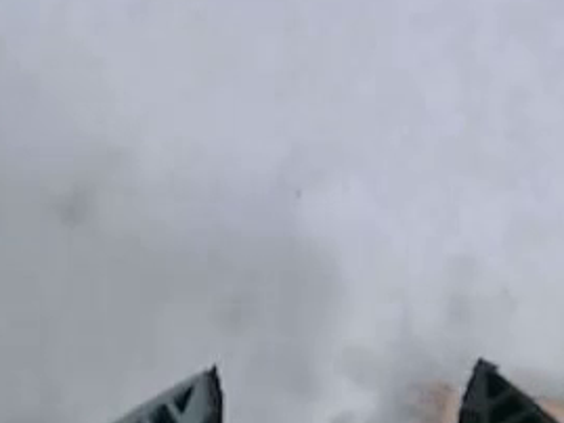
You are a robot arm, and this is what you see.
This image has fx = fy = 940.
The distance separating the surface at (365,396) and the surface at (154,107) is roughly 5.7 cm.
The surface at (141,36) sits 15.1 cm from the camera.
In camera coordinates, the surface at (246,354) has a depth of 14.8 cm.
From where the picture was taken, the surface at (147,306) is about 14.7 cm away.
The Euclidean distance from the surface at (1,243) to the surface at (246,354) measures 4.2 cm.
